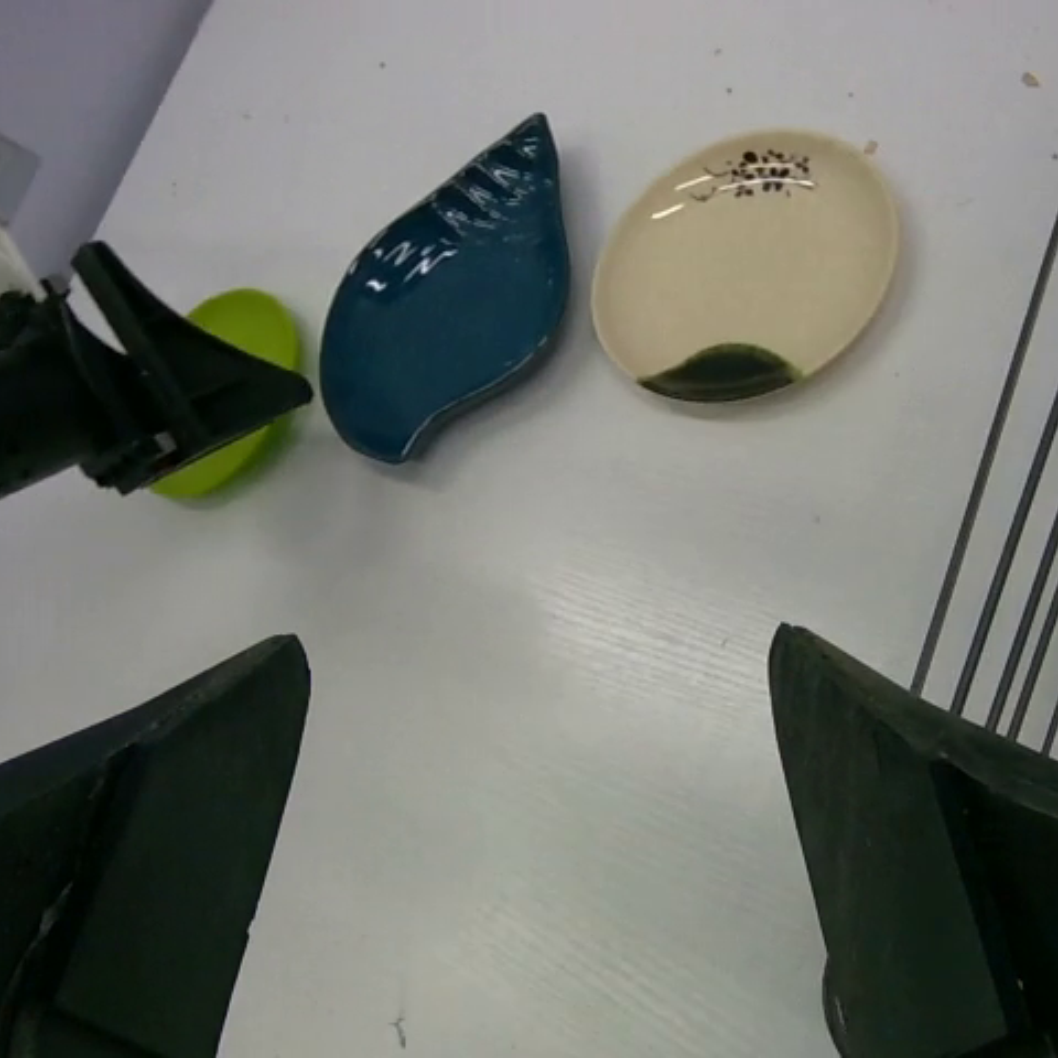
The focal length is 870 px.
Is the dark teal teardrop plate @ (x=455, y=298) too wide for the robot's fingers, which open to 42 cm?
nope

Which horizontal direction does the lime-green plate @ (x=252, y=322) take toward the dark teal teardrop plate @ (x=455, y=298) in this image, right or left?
right

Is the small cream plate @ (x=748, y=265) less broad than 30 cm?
yep

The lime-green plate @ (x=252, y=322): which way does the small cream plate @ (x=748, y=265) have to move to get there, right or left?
left

